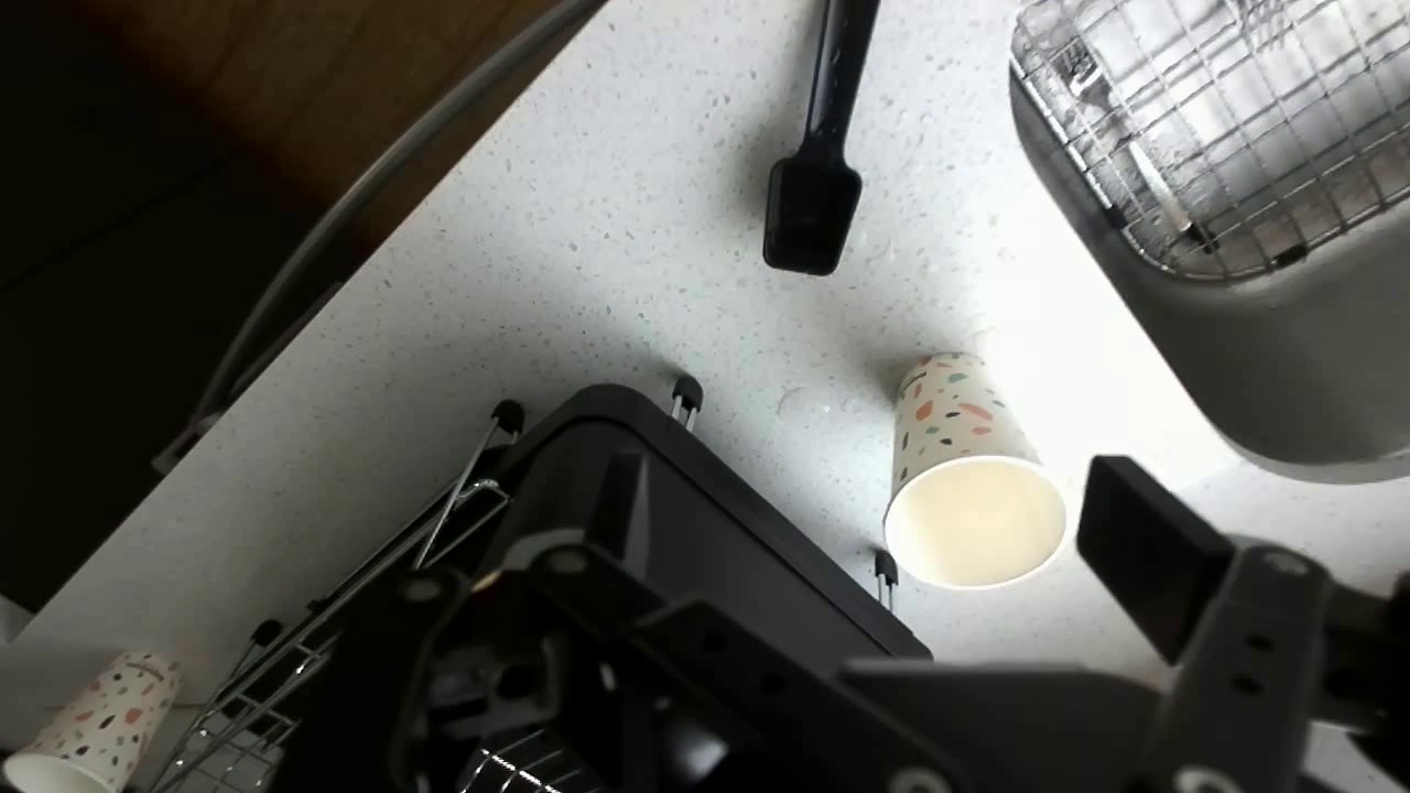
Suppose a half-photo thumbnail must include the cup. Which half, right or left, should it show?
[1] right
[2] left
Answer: 1
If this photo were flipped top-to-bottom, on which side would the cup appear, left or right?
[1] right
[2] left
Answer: 1
